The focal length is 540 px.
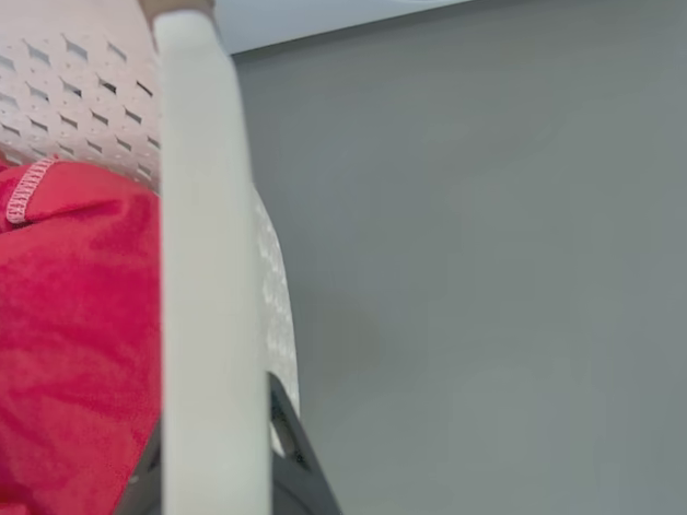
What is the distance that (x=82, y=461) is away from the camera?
0.14 meters

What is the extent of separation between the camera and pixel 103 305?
0.15m

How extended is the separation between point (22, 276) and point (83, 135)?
4.7cm

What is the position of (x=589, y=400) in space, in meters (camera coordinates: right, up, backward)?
(0.076, -0.046, -0.187)

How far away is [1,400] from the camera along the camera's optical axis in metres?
0.14

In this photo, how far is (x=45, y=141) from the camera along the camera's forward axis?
157mm

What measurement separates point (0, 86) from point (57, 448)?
10.6cm

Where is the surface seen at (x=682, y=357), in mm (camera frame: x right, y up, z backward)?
(101, -31, -186)

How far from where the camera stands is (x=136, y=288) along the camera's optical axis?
14.8 cm

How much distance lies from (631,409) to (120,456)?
15.6cm

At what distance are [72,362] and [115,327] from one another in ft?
0.06

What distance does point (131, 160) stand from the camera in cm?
16.3

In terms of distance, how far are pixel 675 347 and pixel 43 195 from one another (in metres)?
0.20

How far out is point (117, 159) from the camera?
162mm

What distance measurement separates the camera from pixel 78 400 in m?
0.14

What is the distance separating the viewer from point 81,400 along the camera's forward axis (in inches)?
5.66

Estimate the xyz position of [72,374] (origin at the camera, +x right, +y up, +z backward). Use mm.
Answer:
(-78, -34, -144)

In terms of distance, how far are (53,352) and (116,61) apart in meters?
0.08
